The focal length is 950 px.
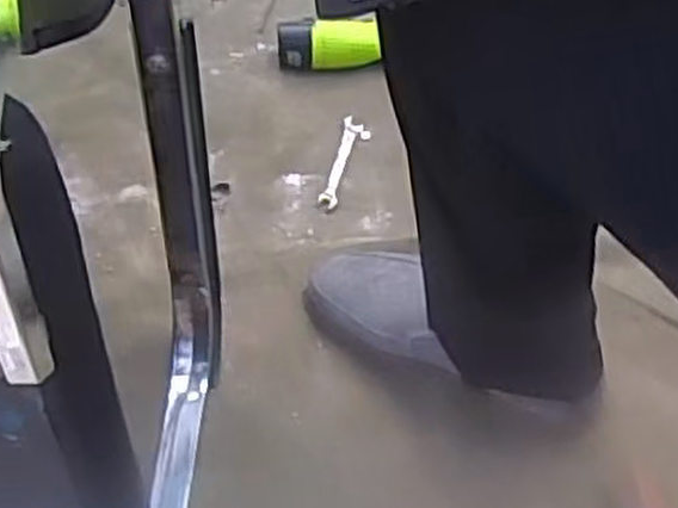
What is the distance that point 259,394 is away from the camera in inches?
30.71

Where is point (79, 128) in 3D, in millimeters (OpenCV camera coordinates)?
(-259, -126, 946)

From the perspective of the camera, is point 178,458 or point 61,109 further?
point 61,109

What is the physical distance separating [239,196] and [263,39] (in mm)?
200

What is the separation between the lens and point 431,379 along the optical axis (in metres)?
0.80

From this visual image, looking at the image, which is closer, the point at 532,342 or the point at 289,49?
the point at 532,342

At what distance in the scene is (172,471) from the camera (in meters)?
0.75

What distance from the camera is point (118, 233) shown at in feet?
2.87

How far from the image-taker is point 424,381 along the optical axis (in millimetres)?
801

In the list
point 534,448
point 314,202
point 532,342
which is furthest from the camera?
point 314,202

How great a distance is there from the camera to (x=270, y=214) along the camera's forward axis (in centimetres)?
89.9

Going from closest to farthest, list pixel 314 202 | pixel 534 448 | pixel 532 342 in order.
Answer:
pixel 532 342 < pixel 534 448 < pixel 314 202

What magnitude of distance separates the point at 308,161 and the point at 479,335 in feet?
1.04

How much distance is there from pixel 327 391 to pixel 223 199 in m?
0.23

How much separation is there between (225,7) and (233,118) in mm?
147

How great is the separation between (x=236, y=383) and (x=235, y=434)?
43 mm

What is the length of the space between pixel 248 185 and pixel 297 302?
0.468ft

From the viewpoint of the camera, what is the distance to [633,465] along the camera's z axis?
29.98 inches

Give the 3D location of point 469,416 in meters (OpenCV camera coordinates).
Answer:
(0.107, 0.133, 0.783)

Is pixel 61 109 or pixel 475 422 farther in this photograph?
pixel 61 109

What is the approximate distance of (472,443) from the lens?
770mm

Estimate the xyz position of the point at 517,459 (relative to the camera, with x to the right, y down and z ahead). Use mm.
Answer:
(141, 163, 761)

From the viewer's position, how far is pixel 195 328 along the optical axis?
0.76m
